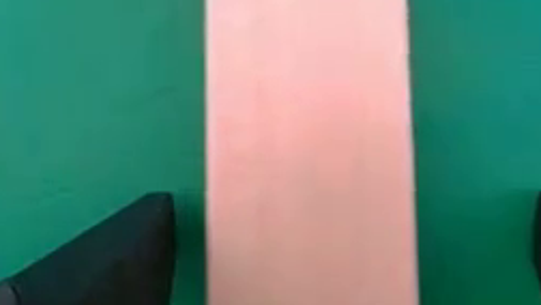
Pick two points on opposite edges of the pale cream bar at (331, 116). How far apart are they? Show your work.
Real size ≈ 2.8 cm
Edge pixels: (206, 118), (410, 116)
Apparent size = √((410 − 206)² + (118 − 116)²) = 204 px
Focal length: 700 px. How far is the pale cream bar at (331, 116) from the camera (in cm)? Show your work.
Depth = focal length × real size ÷ apparent size = 700 × 2.8 ÷ 204 = 9.6 cm
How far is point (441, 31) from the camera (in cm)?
11.0
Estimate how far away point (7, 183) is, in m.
0.112
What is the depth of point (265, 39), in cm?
9.6
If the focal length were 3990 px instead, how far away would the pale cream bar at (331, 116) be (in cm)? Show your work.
Depth = focal length × real size ÷ apparent size = 3990 × 2.8 ÷ 204 = 54.8 cm
